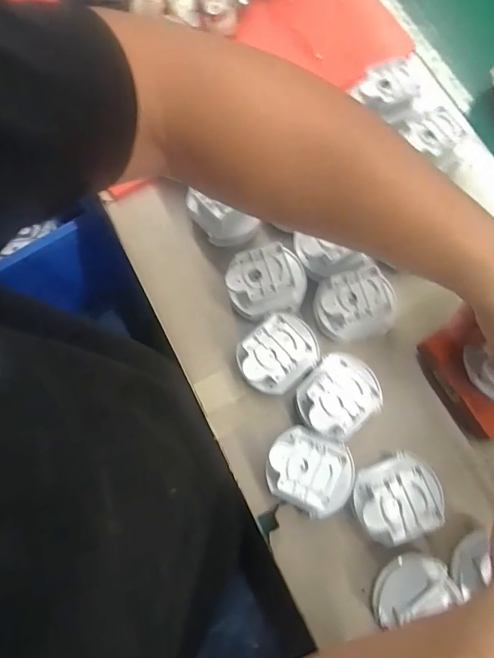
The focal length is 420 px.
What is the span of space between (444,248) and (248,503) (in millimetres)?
253

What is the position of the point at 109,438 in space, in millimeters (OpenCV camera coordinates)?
(-89, 71, 271)

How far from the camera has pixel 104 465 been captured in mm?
258

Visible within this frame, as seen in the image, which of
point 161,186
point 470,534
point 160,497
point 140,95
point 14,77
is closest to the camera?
point 14,77

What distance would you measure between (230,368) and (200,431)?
6.2cm

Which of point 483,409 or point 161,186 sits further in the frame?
point 161,186

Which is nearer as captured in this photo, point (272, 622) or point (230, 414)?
point (230, 414)

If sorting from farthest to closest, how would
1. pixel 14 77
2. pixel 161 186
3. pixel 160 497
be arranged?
pixel 161 186 > pixel 160 497 > pixel 14 77

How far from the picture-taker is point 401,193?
0.226 m

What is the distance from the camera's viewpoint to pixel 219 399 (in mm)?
380

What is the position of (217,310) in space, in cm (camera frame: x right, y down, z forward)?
(-2.8, -1.7, 39.2)

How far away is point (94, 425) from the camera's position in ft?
0.861

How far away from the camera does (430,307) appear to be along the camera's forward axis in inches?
15.94

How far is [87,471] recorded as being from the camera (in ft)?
0.793

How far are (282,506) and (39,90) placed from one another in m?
0.322

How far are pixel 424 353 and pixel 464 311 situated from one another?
5.2 cm

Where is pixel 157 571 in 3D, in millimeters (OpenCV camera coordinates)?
(-58, 158, 271)

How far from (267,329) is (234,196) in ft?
0.397

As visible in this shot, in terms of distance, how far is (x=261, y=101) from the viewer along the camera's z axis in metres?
0.205

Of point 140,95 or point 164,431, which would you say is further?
point 164,431

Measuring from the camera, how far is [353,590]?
1.084ft

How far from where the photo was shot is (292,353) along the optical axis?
34.0cm

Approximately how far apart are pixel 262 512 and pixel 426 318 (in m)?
0.238
